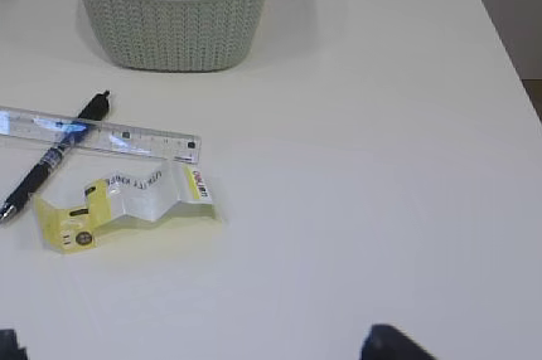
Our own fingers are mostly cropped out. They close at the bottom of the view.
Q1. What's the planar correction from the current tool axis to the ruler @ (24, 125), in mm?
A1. left: 117 millimeters; down: 58 millimeters

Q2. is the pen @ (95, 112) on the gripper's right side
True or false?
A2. false

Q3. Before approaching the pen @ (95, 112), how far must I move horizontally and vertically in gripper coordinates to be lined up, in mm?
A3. left: 65 millimeters; down: 52 millimeters

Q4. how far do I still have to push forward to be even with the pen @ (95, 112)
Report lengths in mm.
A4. 370 millimeters

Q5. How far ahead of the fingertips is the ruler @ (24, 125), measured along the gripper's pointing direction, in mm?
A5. 357 millimeters

